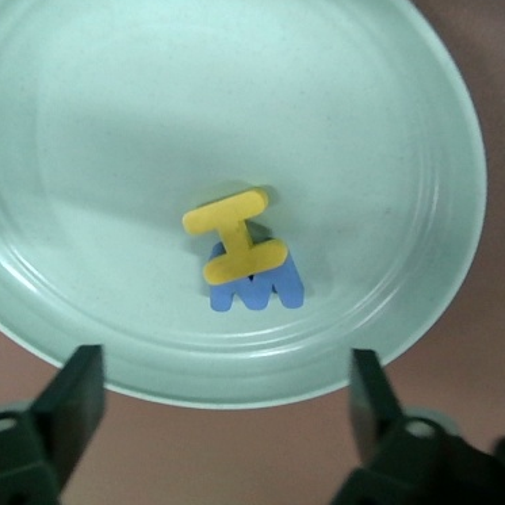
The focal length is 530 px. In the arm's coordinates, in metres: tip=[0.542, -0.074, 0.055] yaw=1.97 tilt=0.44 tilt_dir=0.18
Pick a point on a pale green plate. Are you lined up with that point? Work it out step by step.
Pale green plate: pixel (125, 57)
Going straight down, the gripper lands at: (245, 280)
Error right in the picture ≈ -0.037 m
Error up in the picture ≈ 0.086 m
Picture right, in the arm's axes = (cos(yaw), sin(yaw)) = (cos(1.97), sin(1.97)) = (-0.389, 0.921)
Picture up, in the arm's axes = (-sin(yaw), cos(yaw)) = (-0.921, -0.389)
Move = error right × picture right + error up × picture up = -0.037 × (-0.389, 0.921) + 0.086 × (-0.921, -0.389) = (-0.065, -0.068) m
Target = tip + move = (0.542, -0.074) + (-0.065, -0.068) = (0.477, -0.142) m
Distance to move = √((-0.065)² + (-0.068)²) = 0.094 m
Lined up (within 0.02 m)? 0.094 ≥ 0.02, so no
